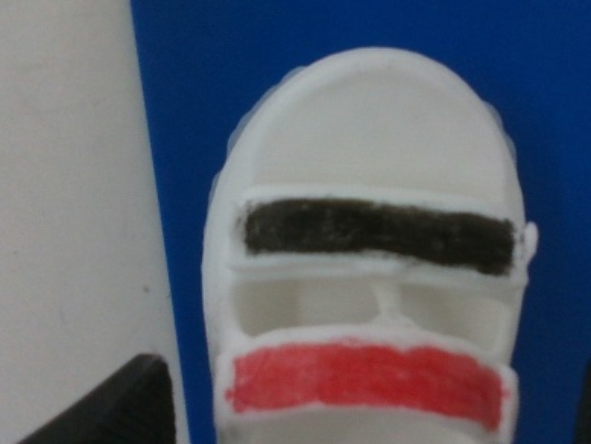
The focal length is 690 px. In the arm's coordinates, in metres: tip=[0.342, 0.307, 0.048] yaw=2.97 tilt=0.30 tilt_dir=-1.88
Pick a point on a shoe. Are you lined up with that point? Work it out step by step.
Shoe: at (380, 409)
Where the gripper would land: (380, 402)
Gap right in the image ≈ -0.002 m
Gap up in the image ≈ 0.005 m
Image right, in the arm's axes = (cos(yaw), sin(yaw)) = (cos(2.97), sin(2.97)) = (-0.985, 0.171)
Image up, in the arm's axes = (-sin(yaw), cos(yaw)) = (-0.171, -0.985)
Move = gap right · image right + gap up · image up = -0.002 · (-0.985, 0.171) + 0.005 · (-0.171, -0.985) = (0.001, -0.005) m
Target = tip + move = (0.342, 0.307) + (0.001, -0.005) = (0.343, 0.302) m
Length of the move = √(0.001² + (-0.005)²) = 0.005 m
Lined up (within 0.02 m)? 0.005 < 0.02, so yes
